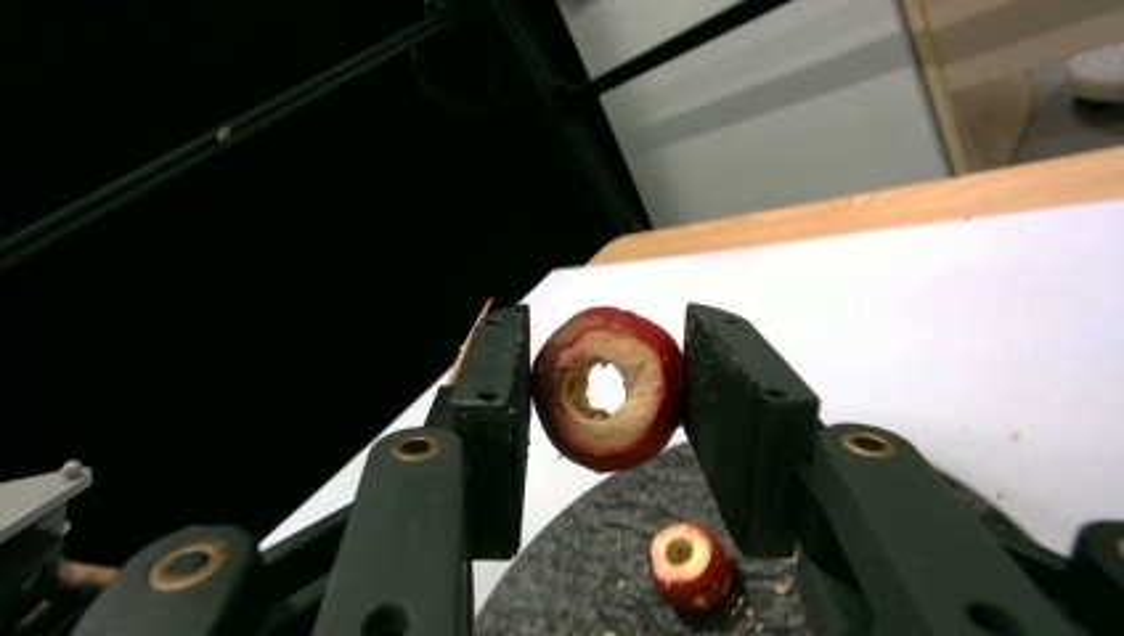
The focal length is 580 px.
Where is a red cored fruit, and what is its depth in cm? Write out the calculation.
Pixel: (611, 441)
Opposite edges: (534, 381), (677, 397)
Span in pixels = sqrt((677 - 534)^2 + (397 - 381)^2) = 144 px
True span ≈ 2.3 cm
Depth = focal length * true span / span in pixels = 580 * 2.3 / 144 = 9.3 cm
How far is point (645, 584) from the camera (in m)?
0.23
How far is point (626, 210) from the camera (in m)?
1.60
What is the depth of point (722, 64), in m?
1.45
